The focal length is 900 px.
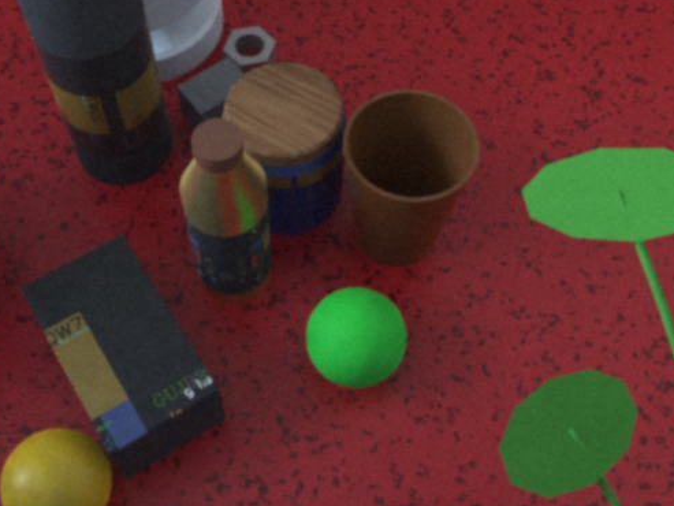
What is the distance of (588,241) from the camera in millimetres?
683

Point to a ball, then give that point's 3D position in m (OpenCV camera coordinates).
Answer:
(356, 337), at (0.012, 0.053, 0.569)

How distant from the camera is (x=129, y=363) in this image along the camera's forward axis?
55.8cm

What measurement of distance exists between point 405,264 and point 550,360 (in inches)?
4.78

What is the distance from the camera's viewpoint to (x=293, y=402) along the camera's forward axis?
61.4 centimetres

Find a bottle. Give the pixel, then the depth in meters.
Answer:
(227, 214), 0.541 meters

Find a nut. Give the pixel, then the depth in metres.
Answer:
(250,43), 0.751 metres

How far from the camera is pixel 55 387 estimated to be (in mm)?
612

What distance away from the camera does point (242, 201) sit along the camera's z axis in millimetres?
540

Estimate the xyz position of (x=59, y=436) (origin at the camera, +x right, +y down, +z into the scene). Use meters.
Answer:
(-0.168, 0.111, 0.538)

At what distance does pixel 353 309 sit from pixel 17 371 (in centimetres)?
24.1

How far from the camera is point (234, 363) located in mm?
626

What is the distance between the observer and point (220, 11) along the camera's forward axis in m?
0.748

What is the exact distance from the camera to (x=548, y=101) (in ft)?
2.439

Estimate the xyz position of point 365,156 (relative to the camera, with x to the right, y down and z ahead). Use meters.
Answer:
(0.020, -0.068, 0.634)
